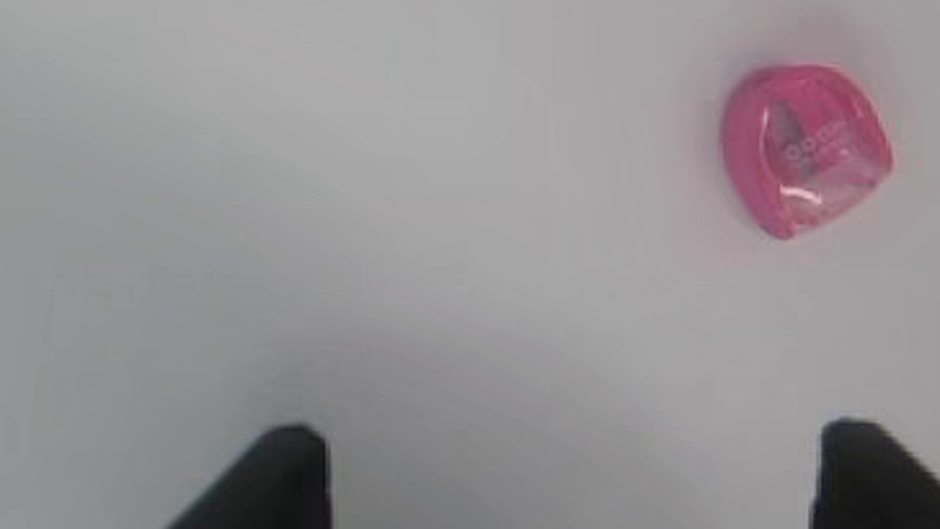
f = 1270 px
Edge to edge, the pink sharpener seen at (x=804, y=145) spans 3.9 centimeters.
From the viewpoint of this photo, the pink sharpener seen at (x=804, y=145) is 31.1 centimeters away.
